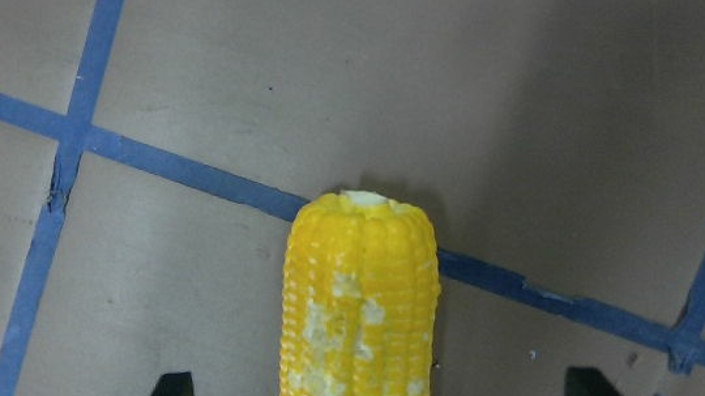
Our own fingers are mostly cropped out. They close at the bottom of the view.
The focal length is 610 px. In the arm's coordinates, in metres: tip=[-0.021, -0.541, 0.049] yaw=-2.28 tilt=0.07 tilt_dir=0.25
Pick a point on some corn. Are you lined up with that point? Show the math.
Corn: pixel (358, 333)
Where the gripper would land: (373, 354)
Offset right in the image ≈ -0.004 m
Offset up in the image ≈ 0.006 m
Image right, in the arm's axes = (cos(yaw), sin(yaw)) = (cos(-2.28), sin(-2.28)) = (-0.651, -0.759)
Image up, in the arm's axes = (-sin(yaw), cos(yaw)) = (0.759, -0.651)
Move = offset right × image right + offset up × image up = -0.004 × (-0.651, -0.759) + 0.006 × (0.759, -0.651) = (0.007, -0.001) m
Target = tip + move = (-0.021, -0.541) + (0.007, -0.001) = (-0.014, -0.542) m
Length of the move = √(0.007² + (-0.001)²) = 0.007 m
Lined up (within 0.02 m)? 0.007 < 0.02, so yes
